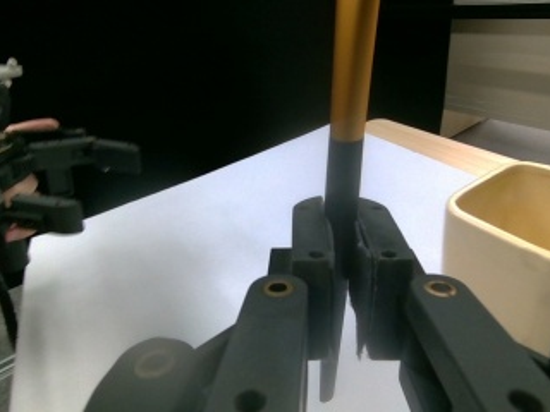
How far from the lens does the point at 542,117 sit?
4.263 ft

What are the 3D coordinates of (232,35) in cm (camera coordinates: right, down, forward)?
(-8.9, -36.8, 80.9)

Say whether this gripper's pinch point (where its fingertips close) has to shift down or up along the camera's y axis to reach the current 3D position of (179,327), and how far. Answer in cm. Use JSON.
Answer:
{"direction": "down", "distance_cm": 9.9}

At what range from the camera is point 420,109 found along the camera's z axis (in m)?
1.235

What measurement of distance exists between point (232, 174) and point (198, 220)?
119mm

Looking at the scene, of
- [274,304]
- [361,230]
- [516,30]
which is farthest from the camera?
[516,30]

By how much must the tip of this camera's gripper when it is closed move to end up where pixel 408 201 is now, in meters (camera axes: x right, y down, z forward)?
(0.134, -0.011, 0.302)

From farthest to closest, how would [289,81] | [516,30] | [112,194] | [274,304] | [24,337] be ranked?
[516,30]
[289,81]
[112,194]
[24,337]
[274,304]

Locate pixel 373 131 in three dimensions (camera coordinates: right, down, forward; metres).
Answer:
(0.175, -0.132, 0.648)

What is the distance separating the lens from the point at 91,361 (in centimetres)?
32.1

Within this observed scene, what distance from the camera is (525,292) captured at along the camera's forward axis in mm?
183

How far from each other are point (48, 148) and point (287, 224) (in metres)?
0.237

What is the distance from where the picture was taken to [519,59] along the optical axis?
4.217ft

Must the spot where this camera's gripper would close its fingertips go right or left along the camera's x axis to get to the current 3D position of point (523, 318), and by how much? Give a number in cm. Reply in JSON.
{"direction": "right", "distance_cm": 11.6}

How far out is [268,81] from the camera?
35.07 inches

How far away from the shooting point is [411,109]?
1.209 meters

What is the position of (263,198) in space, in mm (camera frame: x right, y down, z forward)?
(-13, -10, 486)

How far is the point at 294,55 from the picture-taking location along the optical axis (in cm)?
90.0

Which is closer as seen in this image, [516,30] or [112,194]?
[112,194]

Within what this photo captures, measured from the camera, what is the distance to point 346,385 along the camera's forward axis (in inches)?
9.90

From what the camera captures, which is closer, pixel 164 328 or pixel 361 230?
pixel 361 230

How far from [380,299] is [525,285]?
0.496ft

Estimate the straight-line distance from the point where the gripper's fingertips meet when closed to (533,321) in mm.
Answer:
152

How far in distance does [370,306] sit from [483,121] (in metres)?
2.231

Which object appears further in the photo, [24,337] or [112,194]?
[112,194]

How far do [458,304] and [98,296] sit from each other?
0.396 meters

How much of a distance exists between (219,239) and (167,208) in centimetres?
12.6
